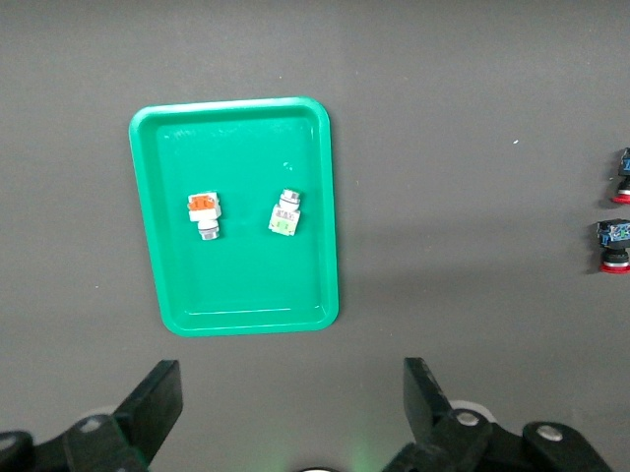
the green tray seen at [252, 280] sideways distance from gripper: left by 9.0 centimetres
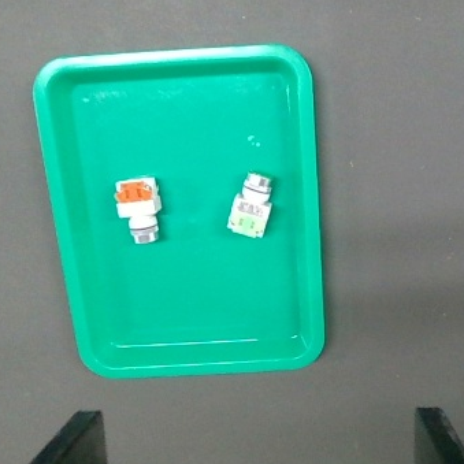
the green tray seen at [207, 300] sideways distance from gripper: left by 8.7 centimetres
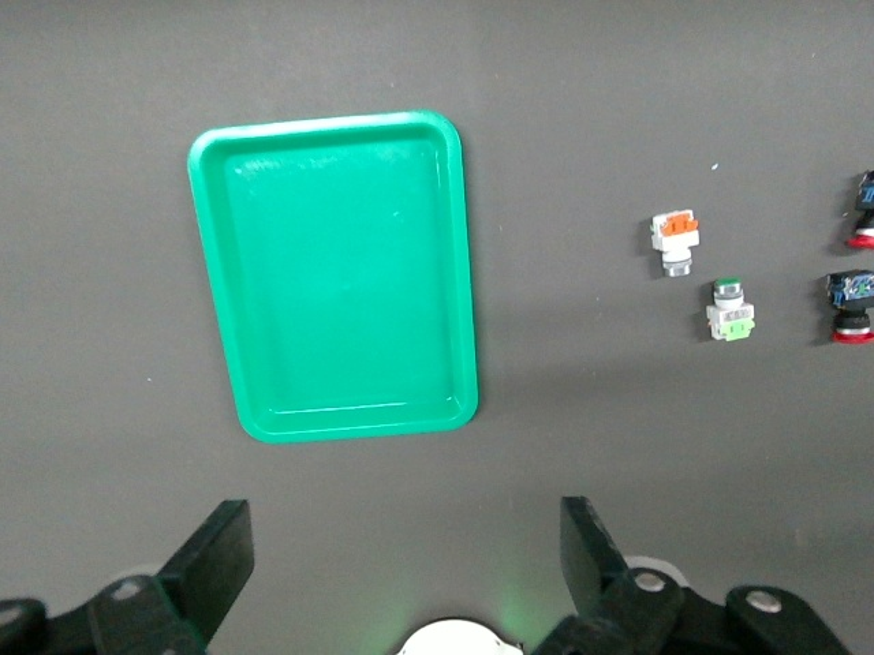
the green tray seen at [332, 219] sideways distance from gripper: left by 10.3 centimetres
